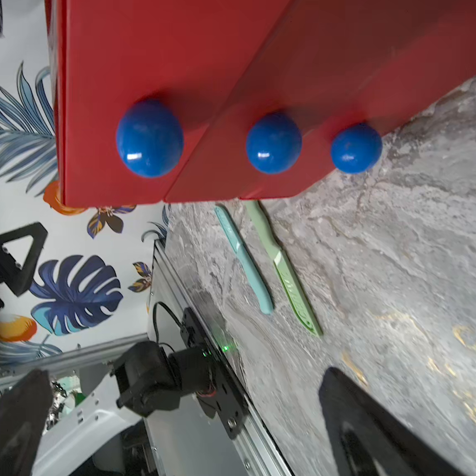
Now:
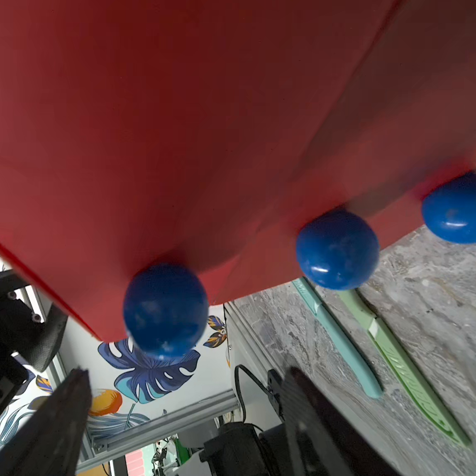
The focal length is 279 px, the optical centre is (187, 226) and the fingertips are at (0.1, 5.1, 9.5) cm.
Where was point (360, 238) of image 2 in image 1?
[292, 135]
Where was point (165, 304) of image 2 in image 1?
[154, 129]
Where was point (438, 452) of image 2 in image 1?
[301, 347]
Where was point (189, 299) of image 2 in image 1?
[173, 133]
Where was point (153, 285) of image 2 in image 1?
[145, 114]
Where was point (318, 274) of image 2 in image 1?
[261, 159]
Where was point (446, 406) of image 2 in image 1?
[313, 311]
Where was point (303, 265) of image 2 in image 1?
[251, 154]
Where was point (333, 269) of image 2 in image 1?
[271, 154]
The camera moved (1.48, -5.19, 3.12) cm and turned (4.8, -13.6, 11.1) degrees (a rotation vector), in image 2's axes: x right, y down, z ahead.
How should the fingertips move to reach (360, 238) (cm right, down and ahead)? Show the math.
In image 1: (292, 135)
Lens distortion: small
Without the rotation = (292, 135) rotated by (-4.8, 13.6, -11.1) degrees = (352, 124)
Shift in y = 124 - 238 = -114 px
Pixels from centre = 124 - 226 = -102 px
Depth = (focal length × move down - pixels from centre × move ahead) / shift = (279 × (-5.19) - (-102) × 3.12) / (-114) = (-1448.01 - (-318.24)) / (-114) = -1129.77 / (-114) = 9.9 cm
Right of the camera = (x - centre x) × depth / focal length = (360 - 187) × 9.9 / 279 = 6.1 cm
Down from the camera = (y - centre y) × depth / focal length = (238 - 226) × 9.9 / 279 = 0.4 cm
Offset = (right, down, depth) - fingertips = (6.1, 0.4, 9.9) - (0.1, 5.1, 9.5) = (6.0, -4.7, 0.4) cm
Between the fingers? no
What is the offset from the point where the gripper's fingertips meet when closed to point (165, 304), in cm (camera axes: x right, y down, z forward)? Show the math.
In image 1: (154, 129)
Lens distortion: small, but non-square pixels can throw off triangulation
Depth by eye ≈ 8.7 cm
Right of the camera = (x - centre x) × depth / focal length = (165 - 187) × 8.7 / 279 = -0.7 cm
Down from the camera = (y - centre y) × depth / focal length = (304 - 226) × 8.7 / 279 = 2.4 cm
Offset = (right, down, depth) - fingertips = (-0.7, 2.4, 8.7) - (0.1, 5.1, 9.5) = (-0.8, -2.7, -0.8) cm
Between the fingers? no
